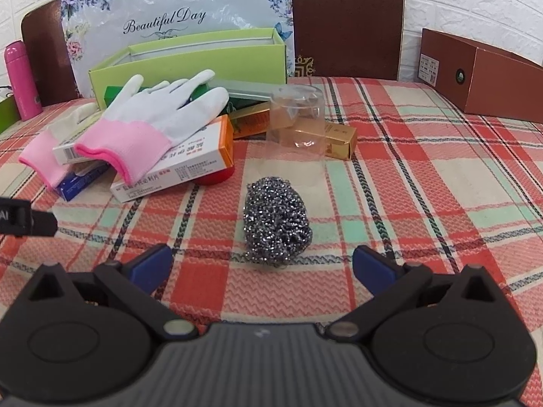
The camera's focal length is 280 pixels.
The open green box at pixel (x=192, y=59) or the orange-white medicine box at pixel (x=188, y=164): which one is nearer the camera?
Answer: orange-white medicine box
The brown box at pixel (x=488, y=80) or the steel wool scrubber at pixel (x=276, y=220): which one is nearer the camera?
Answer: steel wool scrubber
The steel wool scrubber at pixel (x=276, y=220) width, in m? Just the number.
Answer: 0.042
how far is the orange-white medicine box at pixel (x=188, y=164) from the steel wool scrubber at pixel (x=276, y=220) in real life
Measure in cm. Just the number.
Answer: 9.2
